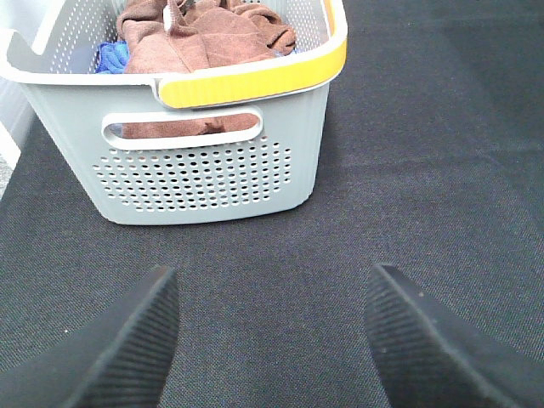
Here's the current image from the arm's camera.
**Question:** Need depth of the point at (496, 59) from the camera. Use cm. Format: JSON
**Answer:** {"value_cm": 60.5}

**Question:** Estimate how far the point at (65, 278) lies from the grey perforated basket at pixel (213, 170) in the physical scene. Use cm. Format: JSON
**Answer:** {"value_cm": 17.8}

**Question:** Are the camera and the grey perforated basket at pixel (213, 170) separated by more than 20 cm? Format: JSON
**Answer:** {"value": true}

